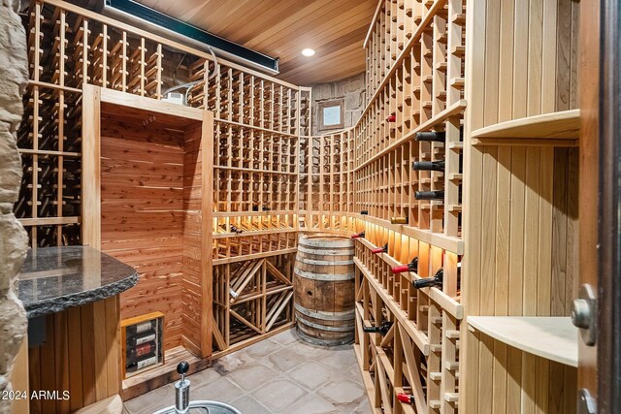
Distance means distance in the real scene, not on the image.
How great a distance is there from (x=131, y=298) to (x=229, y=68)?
2.40 m

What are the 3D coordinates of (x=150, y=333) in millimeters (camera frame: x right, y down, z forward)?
(-1368, 1081, 2541)

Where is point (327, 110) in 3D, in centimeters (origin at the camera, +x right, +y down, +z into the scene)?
(24, -137, 420)

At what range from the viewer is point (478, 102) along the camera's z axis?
0.96 metres

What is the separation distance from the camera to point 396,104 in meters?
1.72

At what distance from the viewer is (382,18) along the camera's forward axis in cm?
213

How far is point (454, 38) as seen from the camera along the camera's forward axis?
1076 mm

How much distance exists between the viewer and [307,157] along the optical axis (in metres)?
3.98

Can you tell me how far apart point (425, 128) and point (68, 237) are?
250cm

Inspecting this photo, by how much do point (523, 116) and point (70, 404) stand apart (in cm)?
195

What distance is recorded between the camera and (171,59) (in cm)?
309

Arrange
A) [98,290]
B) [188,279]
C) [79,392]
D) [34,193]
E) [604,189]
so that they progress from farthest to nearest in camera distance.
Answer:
[188,279], [34,193], [79,392], [98,290], [604,189]

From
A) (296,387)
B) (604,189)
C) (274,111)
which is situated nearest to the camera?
(604,189)

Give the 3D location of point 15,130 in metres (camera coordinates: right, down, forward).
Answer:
(-0.63, -0.16, 0.63)

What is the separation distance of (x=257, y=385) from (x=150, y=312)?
123cm

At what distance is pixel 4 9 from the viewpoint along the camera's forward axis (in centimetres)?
59

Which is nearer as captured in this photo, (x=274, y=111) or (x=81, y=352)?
(x=81, y=352)

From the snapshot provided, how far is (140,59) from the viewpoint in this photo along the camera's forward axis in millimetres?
2428

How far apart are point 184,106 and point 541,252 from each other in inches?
105

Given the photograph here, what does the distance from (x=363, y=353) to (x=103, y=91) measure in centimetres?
288

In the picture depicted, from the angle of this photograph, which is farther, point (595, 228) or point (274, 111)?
point (274, 111)

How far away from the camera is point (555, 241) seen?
0.97 meters

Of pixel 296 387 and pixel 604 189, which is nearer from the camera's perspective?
pixel 604 189
